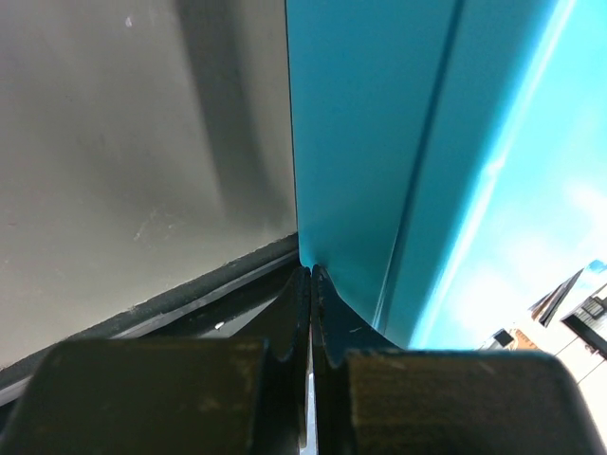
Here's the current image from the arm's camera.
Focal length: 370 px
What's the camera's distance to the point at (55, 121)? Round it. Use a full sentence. The depth of the point at (55, 121) is 8 cm.
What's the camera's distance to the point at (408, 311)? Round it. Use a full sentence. The depth of the point at (408, 311) is 10 cm.
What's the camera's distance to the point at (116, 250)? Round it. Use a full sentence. The depth of the point at (116, 250) is 11 cm.
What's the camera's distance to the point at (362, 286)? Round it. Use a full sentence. The depth of the point at (362, 286) is 11 cm.
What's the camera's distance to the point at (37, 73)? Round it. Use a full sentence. The depth of the point at (37, 73) is 7 cm.
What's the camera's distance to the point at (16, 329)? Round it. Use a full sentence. The depth of the point at (16, 329) is 11 cm.
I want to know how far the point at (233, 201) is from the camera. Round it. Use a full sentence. From the viewpoint of this photo, the point at (233, 201) is 13 cm away.
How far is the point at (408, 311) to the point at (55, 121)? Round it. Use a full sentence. Measured point to point, the point at (408, 311) and the point at (55, 121) are 9 cm apart.
